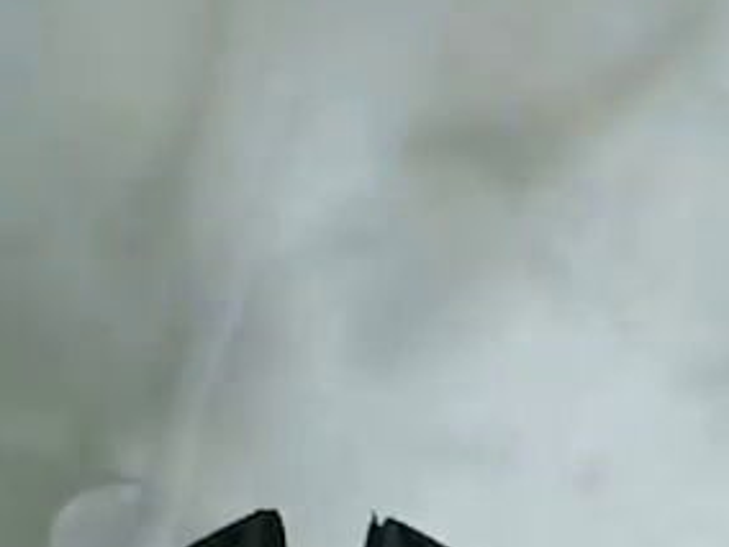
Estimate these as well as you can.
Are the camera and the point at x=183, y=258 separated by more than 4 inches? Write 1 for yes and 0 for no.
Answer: 1
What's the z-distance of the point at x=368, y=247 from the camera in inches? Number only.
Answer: 5.6
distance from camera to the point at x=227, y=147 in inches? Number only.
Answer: 5.4
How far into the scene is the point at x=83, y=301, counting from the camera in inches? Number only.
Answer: 5.6
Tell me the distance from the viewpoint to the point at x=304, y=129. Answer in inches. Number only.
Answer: 5.4
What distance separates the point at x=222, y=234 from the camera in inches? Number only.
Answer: 5.5
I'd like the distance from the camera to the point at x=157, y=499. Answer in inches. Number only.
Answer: 6.0
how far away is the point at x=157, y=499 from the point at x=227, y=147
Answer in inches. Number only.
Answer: 1.9
